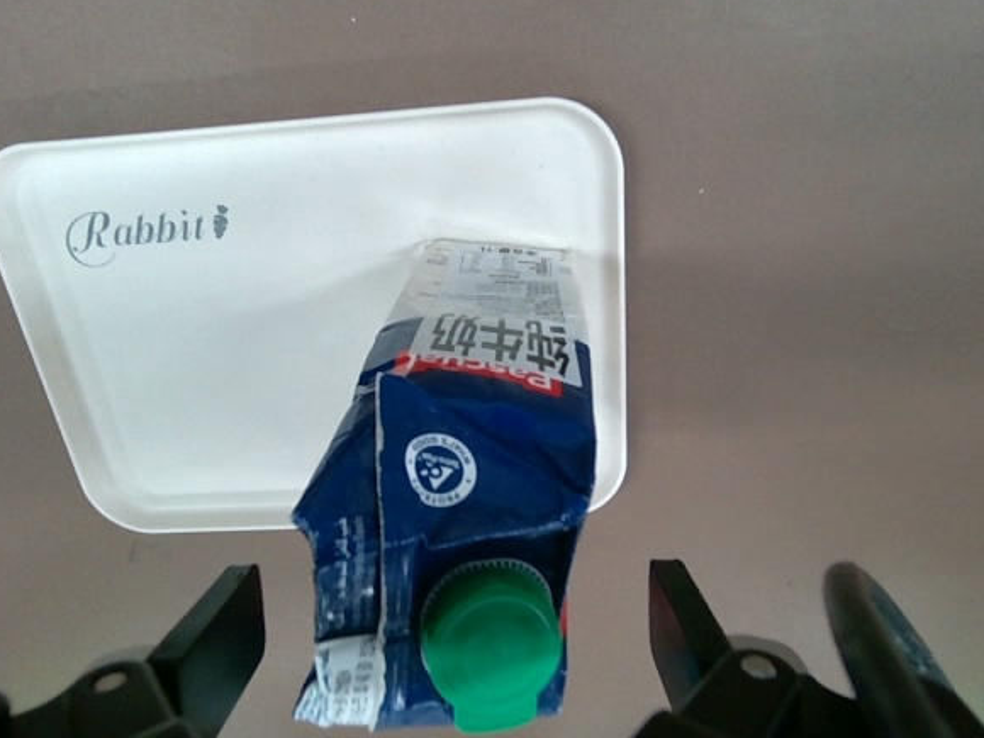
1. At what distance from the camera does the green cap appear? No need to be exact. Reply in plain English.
The depth is 14 centimeters.
